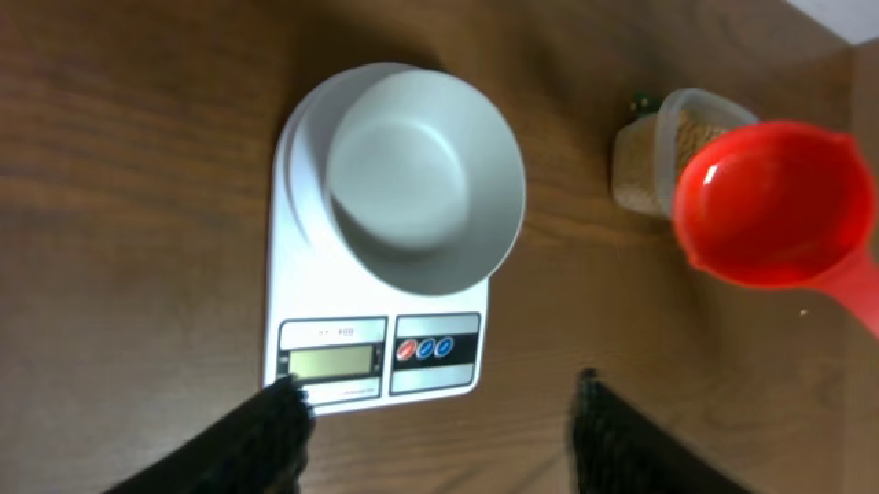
Question: Tell me the distance from the viewpoint to the scoop located at (772, 205).
[A] 35.1 cm [B] 18.2 cm [C] 67.8 cm
Answer: B

Question: I want to know the distance between the gripper fingertips and the tan beans located at (694, 132).
[A] 110.6 cm [B] 67.4 cm [C] 41.1 cm
Answer: C

Question: Left of the end effector or right of it, where's the scoop located at (772, 205)?
[A] right [B] left
Answer: A

Question: In the end effector frame, what up/down move lines me up with the scoop located at (772, 205)?
Answer: up by 0.8 cm

